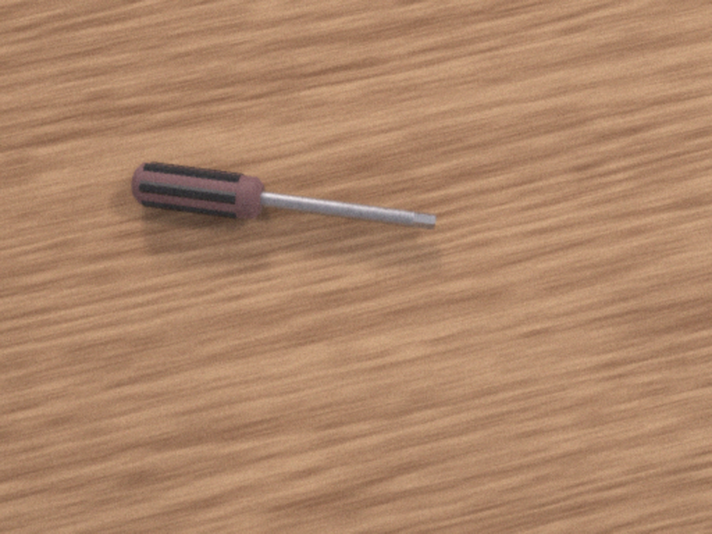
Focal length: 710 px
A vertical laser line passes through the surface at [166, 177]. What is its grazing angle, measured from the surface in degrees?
83°
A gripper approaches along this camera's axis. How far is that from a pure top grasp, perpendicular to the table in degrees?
10°
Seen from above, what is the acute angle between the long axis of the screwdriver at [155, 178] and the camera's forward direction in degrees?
83°
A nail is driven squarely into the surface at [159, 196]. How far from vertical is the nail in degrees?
51°
